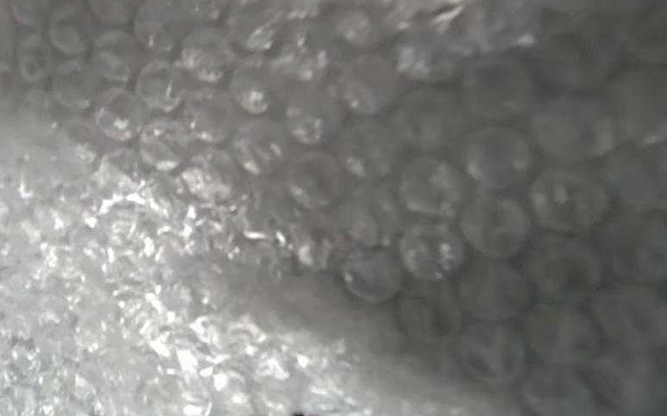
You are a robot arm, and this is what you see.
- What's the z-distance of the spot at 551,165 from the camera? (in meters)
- 0.096 m or so.
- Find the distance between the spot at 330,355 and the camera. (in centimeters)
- I'd say 12.2 cm.
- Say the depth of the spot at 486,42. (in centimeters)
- That's 9.1 cm.
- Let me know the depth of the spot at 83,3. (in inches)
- 4.3 in.
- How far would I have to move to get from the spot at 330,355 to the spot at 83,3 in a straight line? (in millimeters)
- That's roughly 83 mm.
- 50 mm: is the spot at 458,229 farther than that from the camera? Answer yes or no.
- yes
